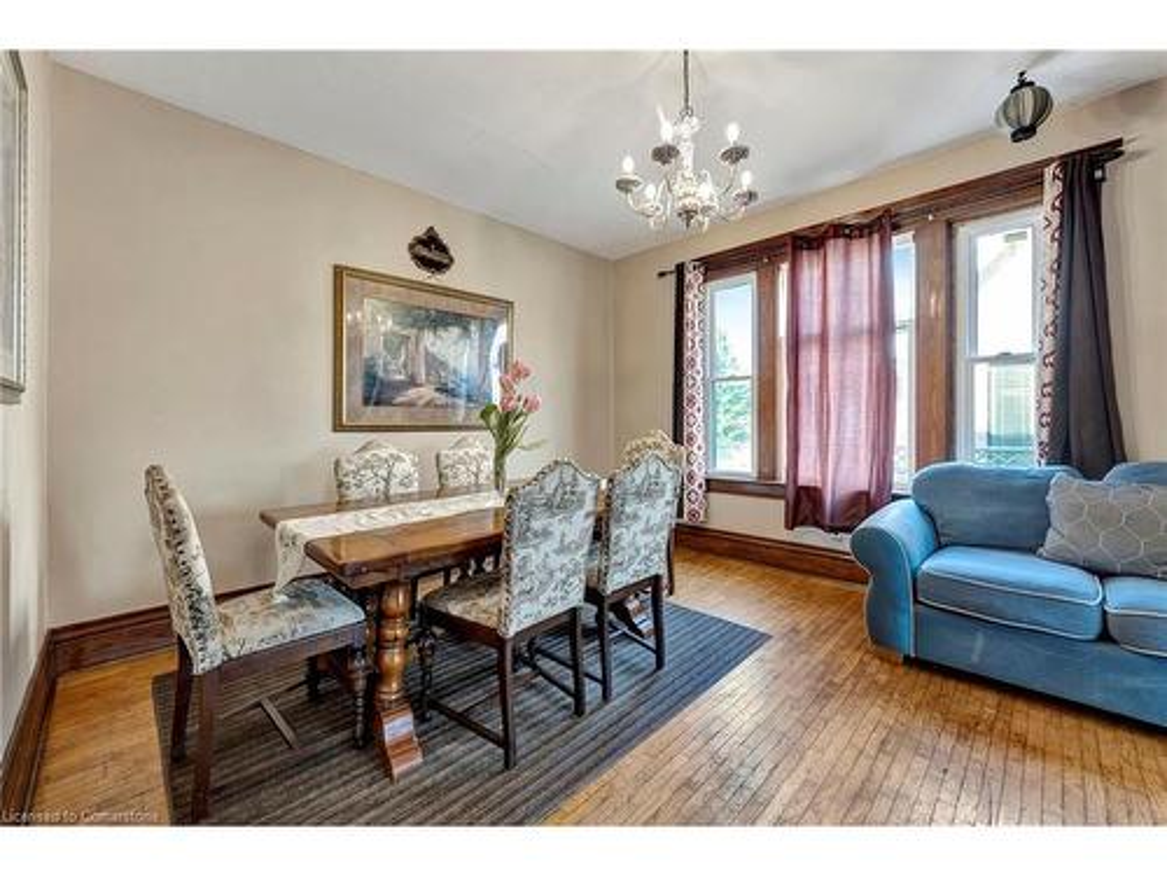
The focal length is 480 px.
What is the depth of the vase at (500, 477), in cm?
262.9
